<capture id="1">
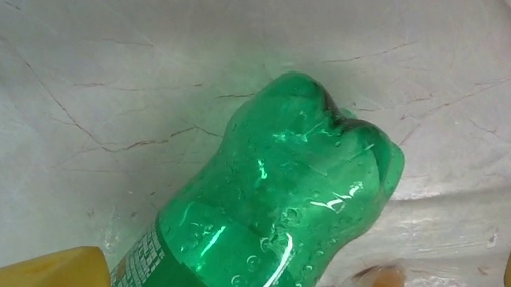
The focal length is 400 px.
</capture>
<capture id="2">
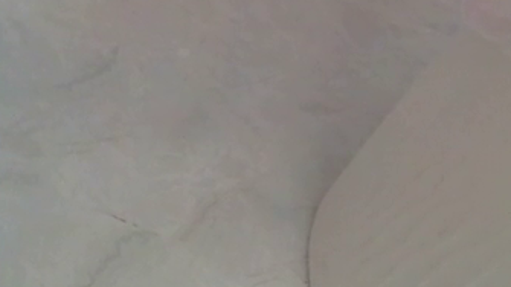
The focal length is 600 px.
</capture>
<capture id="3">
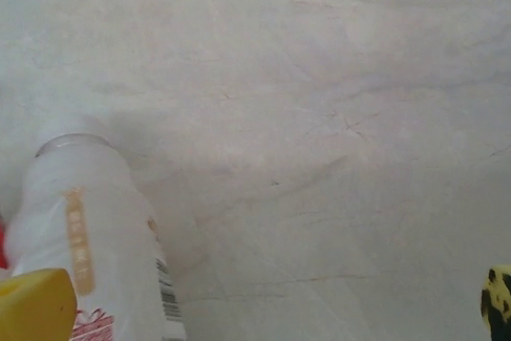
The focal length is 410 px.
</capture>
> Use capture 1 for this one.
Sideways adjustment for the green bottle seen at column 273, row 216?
Just about 1 cm to the left.
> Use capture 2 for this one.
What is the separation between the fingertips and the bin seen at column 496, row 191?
Roughly 18 cm.
